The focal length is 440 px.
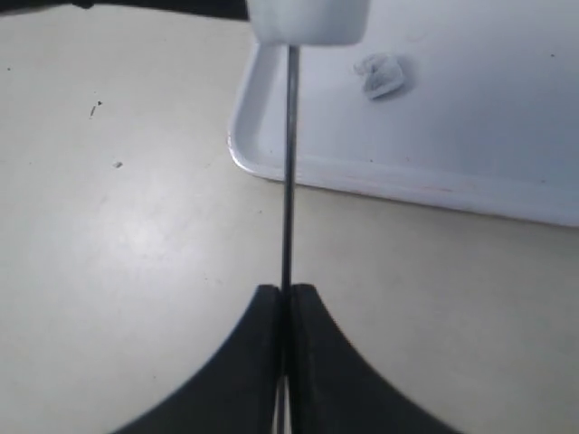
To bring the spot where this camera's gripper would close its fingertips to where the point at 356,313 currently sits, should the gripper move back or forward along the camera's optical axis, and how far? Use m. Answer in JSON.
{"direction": "forward", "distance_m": 0.102}

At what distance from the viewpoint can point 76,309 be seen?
0.30 metres

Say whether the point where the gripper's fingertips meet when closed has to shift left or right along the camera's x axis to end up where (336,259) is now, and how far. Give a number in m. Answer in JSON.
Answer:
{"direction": "right", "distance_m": 0.026}

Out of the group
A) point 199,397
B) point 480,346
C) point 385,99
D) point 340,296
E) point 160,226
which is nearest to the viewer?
point 199,397

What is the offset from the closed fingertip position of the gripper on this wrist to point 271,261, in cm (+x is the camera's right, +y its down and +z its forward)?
(-0.9, 0.4, 12.9)

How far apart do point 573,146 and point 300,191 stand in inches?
5.28

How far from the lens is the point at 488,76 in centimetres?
23.1

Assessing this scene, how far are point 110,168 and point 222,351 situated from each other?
272mm

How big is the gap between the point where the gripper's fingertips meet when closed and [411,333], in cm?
11.0

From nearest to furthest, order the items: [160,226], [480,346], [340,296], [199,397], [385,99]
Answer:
[199,397], [480,346], [340,296], [385,99], [160,226]

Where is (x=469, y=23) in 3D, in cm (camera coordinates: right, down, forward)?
(9.9, -9.5, 24.5)

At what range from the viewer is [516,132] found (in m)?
0.22

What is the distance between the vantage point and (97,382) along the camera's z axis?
0.27 m

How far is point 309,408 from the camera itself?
0.07 m

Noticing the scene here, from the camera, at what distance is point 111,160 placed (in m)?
0.33

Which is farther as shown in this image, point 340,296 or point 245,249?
point 245,249

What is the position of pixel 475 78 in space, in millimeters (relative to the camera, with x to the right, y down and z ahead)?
(97, -63, 234)

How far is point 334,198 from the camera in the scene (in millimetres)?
245

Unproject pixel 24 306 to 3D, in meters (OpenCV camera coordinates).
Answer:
(-0.186, 0.077, 0.317)

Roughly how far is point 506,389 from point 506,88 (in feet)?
0.46

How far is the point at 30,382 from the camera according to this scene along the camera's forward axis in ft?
0.96

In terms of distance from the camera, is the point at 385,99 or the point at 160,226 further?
the point at 160,226

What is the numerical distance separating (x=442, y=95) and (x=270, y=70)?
0.11 meters

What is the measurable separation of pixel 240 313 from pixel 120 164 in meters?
0.15

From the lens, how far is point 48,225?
33.3 centimetres

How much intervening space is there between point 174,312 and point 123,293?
42 mm

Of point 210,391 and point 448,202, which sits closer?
point 210,391
